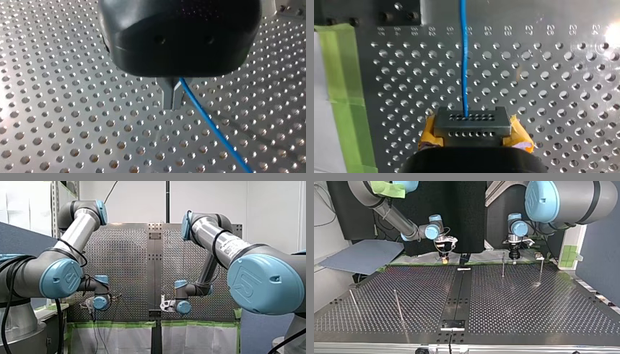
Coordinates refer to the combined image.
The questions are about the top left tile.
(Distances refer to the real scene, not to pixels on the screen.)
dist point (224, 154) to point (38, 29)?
30.1cm
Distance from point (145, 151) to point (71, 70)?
14.2cm
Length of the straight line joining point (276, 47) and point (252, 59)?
5.2cm
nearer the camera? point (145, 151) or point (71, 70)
point (145, 151)
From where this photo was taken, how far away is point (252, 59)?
31.0cm
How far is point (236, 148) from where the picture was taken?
22.7cm
